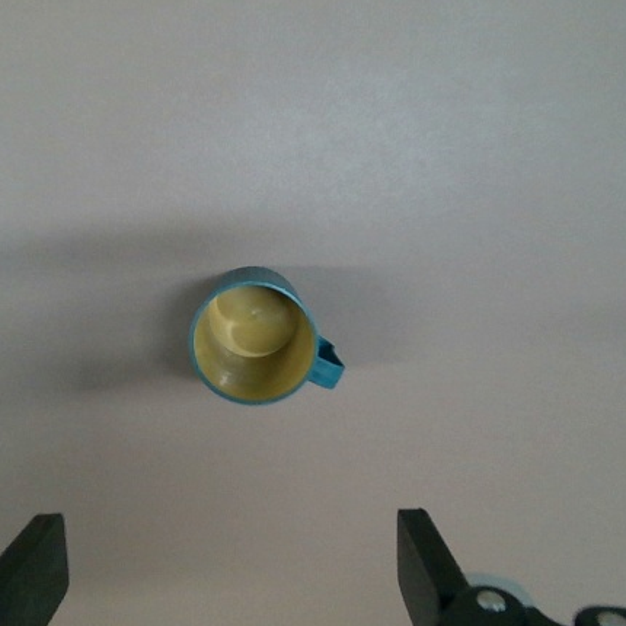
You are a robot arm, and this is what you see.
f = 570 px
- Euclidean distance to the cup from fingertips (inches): 12
